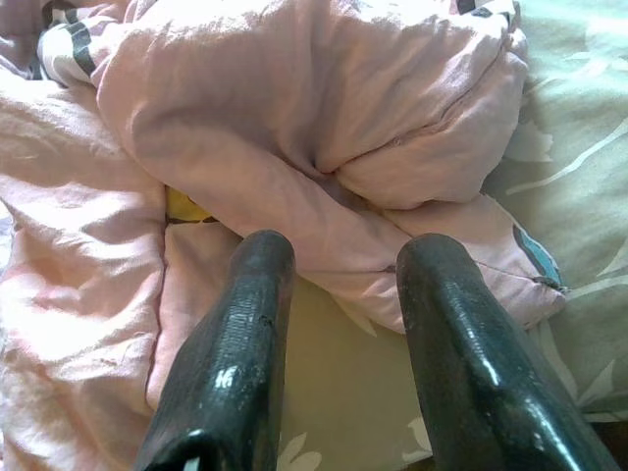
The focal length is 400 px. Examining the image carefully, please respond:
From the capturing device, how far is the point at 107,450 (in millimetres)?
172

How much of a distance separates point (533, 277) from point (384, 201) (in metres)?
0.077

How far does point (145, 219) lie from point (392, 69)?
0.138 m

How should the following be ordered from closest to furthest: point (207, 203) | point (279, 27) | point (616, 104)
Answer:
point (279, 27) < point (207, 203) < point (616, 104)

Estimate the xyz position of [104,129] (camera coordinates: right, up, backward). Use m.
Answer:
(-0.108, 0.054, -0.198)

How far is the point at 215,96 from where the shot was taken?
16.4cm

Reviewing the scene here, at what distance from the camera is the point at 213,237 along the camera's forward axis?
0.666 feet

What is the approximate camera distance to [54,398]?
6.85 inches

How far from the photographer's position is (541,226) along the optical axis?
0.667ft

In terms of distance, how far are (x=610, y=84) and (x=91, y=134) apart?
0.288 m

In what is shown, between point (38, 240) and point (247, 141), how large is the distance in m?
0.122

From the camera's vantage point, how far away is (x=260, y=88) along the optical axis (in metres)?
0.165

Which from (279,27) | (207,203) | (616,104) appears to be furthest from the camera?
(616,104)

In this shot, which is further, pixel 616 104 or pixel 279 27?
pixel 616 104

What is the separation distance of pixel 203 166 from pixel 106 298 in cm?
7.8

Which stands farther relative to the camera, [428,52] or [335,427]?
[335,427]

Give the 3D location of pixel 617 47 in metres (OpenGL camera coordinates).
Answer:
(0.181, 0.113, -0.233)

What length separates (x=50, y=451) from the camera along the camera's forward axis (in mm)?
176

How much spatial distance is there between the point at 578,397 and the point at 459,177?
5.16 inches

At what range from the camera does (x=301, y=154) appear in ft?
0.657

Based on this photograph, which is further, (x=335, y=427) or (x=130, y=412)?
(x=335, y=427)

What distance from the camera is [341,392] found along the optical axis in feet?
0.660

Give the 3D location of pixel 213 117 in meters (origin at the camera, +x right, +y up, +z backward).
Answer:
(-0.045, 0.051, -0.171)
